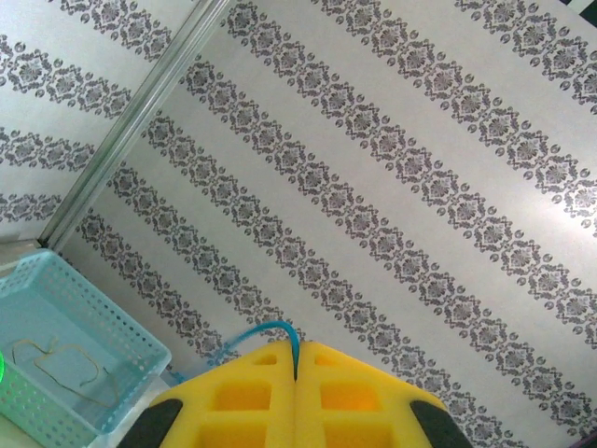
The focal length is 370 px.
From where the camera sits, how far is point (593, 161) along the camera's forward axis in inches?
22.75

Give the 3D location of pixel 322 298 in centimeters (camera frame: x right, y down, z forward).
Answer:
(5.7, 13.6, 70.2)

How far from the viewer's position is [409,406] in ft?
0.205

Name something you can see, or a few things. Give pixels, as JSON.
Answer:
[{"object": "thin blue cable", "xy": [254, 332]}, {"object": "thin wire", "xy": [72, 345]}]

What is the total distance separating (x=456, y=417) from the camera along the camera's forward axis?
66.8 cm

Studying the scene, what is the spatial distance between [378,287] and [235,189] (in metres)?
0.331

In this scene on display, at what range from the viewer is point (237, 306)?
743 mm

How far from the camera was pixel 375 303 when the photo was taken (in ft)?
2.233

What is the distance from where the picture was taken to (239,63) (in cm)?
69.3

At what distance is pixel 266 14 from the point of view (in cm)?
67.2

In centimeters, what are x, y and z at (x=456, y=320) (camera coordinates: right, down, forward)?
(29.3, 16.7, 65.1)

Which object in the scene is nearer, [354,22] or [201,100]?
[354,22]

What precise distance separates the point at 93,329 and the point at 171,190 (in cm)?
29.8

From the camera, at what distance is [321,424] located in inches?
2.29

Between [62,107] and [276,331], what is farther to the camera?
[276,331]

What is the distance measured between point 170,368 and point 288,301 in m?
0.309

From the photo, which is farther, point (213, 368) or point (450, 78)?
point (213, 368)

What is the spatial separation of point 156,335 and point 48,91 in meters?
0.507
